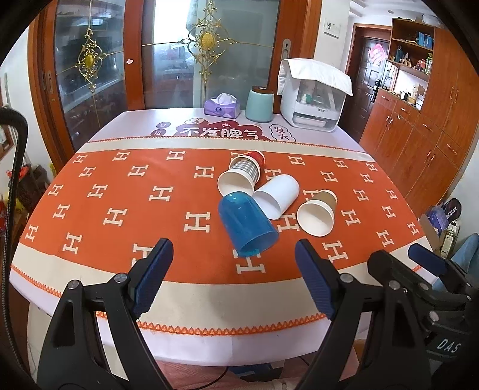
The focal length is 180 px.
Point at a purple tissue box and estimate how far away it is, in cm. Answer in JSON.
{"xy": [222, 106], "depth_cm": 68.2}
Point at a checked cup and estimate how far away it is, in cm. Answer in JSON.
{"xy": [239, 178], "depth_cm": 34.5}
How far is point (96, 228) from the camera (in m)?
0.28
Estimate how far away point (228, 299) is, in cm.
23.1
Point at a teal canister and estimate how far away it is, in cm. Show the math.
Pixel: (259, 103)
Edges: (246, 103), (273, 106)
Apparent span = √((273 − 246)² + (106 − 103)²) = 27 px
Real span ≈ 10.4 cm
Depth = focal length × real span / apparent span = 180 × 10.4 / 27 = 69.3 cm
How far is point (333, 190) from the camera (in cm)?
43.3
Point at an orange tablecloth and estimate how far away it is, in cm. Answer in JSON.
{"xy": [120, 192], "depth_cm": 35.8}
